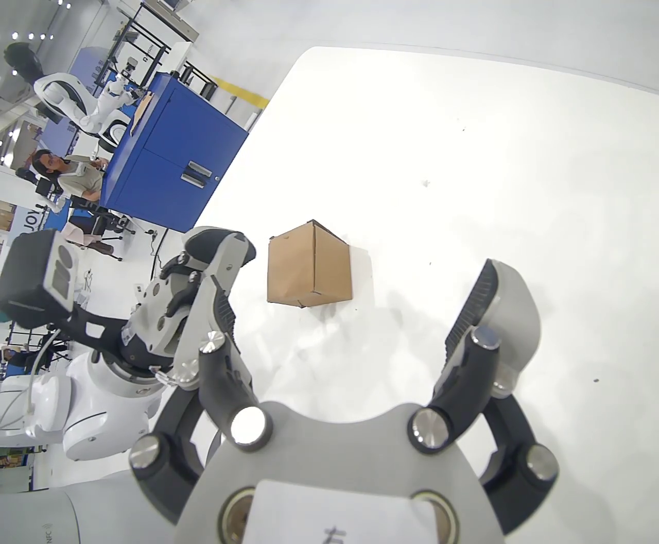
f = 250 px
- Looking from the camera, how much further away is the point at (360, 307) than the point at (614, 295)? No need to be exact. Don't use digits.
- Thirteen centimetres.
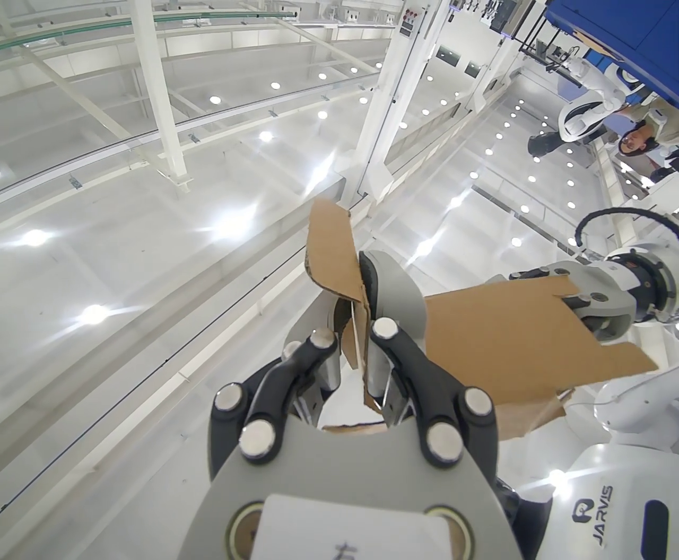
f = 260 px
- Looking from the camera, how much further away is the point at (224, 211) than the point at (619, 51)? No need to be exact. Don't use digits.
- Three hundred sixty centimetres.
